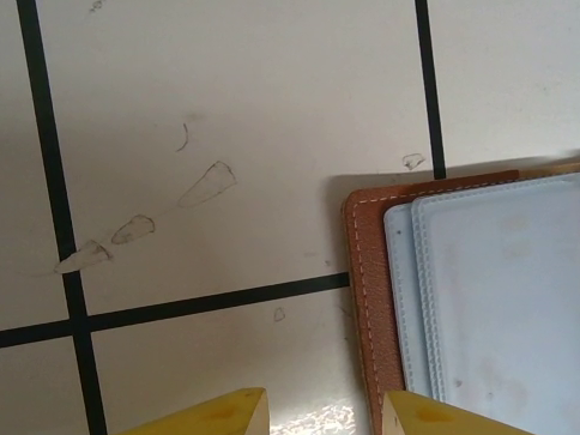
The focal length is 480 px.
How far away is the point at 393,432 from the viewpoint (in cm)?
7.8

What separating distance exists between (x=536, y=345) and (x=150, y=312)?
10.7 centimetres

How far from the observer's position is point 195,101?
12.1 centimetres

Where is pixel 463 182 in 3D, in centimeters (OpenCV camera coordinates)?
(5.0, -1.0, 13.3)

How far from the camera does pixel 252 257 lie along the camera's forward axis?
12.4 cm

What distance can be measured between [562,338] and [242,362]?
9.3 centimetres

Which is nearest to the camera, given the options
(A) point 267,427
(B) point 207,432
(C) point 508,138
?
(B) point 207,432

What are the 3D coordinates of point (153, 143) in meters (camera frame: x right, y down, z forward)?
(-0.033, -0.018, 0.119)

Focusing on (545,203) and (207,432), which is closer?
(207,432)

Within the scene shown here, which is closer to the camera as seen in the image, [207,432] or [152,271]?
[207,432]

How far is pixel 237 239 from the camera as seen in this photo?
123mm

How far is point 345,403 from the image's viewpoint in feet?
0.422

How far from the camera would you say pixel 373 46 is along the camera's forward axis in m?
0.131

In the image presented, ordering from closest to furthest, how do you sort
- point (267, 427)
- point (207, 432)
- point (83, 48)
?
1. point (207, 432)
2. point (267, 427)
3. point (83, 48)

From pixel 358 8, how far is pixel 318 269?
7.1cm

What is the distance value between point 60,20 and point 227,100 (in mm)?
41

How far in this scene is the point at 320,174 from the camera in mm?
128

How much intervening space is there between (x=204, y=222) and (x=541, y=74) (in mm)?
111

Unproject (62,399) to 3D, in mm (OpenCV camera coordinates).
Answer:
(-54, 43, 114)

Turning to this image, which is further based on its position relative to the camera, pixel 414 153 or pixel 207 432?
pixel 414 153

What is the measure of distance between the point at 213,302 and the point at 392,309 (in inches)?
1.84

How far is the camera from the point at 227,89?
0.122m

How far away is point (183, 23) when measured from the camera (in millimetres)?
120
